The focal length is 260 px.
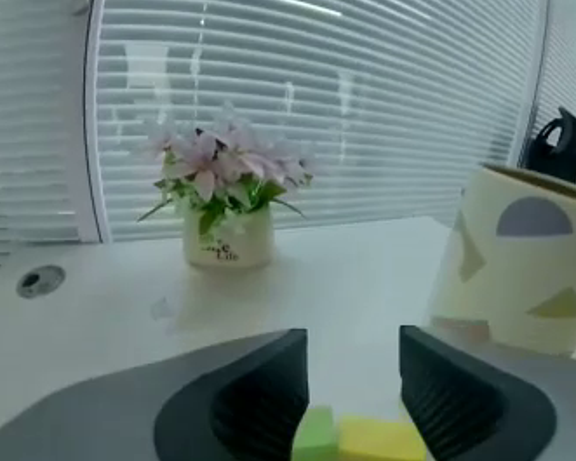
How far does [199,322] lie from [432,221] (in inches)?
20.52

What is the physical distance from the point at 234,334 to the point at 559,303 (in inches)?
11.41

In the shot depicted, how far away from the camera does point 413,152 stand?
1.670ft

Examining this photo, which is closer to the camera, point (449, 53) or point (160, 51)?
point (160, 51)

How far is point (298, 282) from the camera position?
340 mm

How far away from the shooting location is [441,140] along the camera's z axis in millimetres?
520

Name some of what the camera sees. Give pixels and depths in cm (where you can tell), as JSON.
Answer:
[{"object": "paper tub", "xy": [542, 267], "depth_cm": 13.3}, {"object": "yellow block", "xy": [383, 446], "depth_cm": 14.5}, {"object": "green block", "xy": [312, 442]}]

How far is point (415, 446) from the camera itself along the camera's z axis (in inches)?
5.52

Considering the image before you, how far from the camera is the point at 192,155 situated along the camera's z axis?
26.4 cm

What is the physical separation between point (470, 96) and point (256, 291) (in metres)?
0.648

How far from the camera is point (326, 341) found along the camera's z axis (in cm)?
25.4

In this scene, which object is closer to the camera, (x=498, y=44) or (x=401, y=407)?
(x=401, y=407)

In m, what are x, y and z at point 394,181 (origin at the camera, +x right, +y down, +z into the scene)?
(0.226, -0.105, 0.524)

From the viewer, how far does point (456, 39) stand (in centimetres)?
41.0

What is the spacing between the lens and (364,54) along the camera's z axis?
1.275ft

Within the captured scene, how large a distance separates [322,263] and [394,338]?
15.8cm

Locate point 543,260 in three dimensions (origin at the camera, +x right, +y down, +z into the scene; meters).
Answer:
(0.179, 0.026, 0.131)

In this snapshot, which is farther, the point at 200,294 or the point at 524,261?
the point at 200,294
